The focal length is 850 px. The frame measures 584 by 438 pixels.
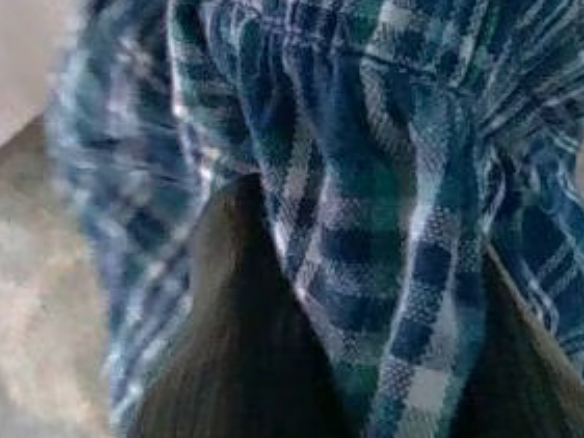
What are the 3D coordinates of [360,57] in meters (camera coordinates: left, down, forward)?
(-0.006, -0.014, 0.071)

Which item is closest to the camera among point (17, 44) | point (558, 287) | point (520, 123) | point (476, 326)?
point (476, 326)

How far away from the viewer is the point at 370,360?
6.3 centimetres

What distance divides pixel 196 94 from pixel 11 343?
0.87m

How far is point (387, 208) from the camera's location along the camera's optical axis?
0.220ft

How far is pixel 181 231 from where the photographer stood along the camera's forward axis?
13.4 cm

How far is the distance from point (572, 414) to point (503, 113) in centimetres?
4.0

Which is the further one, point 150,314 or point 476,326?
point 150,314

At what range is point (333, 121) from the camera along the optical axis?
2.75 inches

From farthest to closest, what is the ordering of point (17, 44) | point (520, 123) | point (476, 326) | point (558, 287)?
point (17, 44)
point (558, 287)
point (520, 123)
point (476, 326)

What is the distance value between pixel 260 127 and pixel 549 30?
3.2cm

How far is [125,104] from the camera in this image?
136mm

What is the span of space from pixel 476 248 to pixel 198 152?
0.147 ft

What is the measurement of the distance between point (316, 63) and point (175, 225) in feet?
0.22

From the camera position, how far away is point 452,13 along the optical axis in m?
0.07

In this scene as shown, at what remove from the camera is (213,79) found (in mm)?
92

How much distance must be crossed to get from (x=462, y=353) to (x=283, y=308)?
0.047ft

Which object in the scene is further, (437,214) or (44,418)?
(44,418)

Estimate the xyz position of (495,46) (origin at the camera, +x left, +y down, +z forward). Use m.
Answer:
(-0.019, -0.016, 0.077)

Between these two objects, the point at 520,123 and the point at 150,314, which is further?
the point at 150,314

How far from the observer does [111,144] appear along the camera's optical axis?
140 mm

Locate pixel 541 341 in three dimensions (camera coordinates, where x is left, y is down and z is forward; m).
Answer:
(-0.019, 0.009, 0.066)

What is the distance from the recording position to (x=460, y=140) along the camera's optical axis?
68 millimetres
